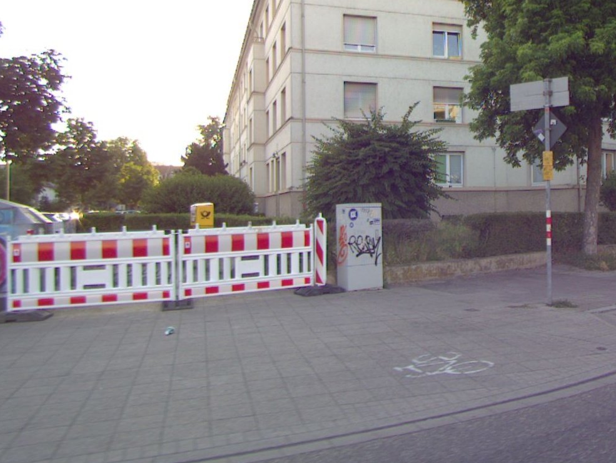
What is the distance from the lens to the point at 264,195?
3758 cm

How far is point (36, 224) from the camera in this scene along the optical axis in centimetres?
979

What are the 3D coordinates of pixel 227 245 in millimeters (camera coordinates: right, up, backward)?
(-1178, -184, -9829)

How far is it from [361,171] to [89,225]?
7.32m

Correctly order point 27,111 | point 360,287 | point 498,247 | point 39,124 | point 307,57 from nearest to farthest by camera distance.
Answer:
point 360,287
point 498,247
point 27,111
point 39,124
point 307,57

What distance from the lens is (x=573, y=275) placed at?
462 inches

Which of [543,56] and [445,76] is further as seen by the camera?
[445,76]

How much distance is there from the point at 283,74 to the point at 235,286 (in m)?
20.6

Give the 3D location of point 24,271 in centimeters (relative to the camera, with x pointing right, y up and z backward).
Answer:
(-385, -50, -940)

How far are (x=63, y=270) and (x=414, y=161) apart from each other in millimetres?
9134

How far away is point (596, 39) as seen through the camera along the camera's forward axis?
1023cm

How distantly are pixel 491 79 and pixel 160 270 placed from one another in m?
7.92

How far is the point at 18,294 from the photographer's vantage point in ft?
30.3

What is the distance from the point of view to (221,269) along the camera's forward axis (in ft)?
43.6

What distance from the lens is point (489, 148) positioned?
2931 cm

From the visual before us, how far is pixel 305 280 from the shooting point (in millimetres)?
10349

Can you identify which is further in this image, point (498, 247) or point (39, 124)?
point (39, 124)

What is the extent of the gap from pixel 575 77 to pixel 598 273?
3.89 meters

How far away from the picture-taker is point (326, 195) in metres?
16.5

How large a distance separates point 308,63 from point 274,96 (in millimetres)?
4955

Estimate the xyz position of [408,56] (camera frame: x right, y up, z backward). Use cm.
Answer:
(472, 793, -2834)

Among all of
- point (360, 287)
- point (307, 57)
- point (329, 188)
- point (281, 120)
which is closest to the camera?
point (360, 287)

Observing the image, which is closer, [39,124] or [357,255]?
[357,255]
